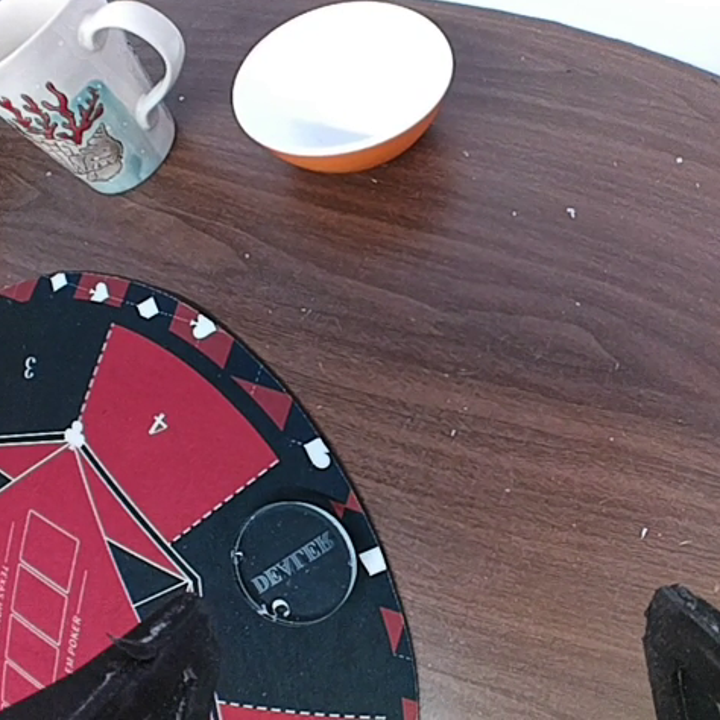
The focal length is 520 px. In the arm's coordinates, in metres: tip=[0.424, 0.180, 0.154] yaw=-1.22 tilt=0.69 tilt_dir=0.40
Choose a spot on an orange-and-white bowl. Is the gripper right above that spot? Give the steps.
Orange-and-white bowl: at (344, 85)
Going straight down, the gripper lands at: (444, 554)
Error right in the picture ≈ -0.050 m
Error up in the picture ≈ 0.256 m
Picture right, in the arm's axes = (cos(yaw), sin(yaw)) = (cos(-1.22), sin(-1.22)) = (0.344, -0.939)
Picture up, in the arm's axes = (-sin(yaw), cos(yaw)) = (0.939, 0.344)
Move = error right × picture right + error up × picture up = -0.050 × (0.344, -0.939) + 0.256 × (0.939, 0.344) = (0.223, 0.135) m
Goal = tip + move = (0.424, 0.180) + (0.223, 0.135) = (0.647, 0.315) m
Length of the move = √(0.223² + 0.135²) = 0.261 m
Lined up (within 0.02 m)? 0.261 ≥ 0.02, so no
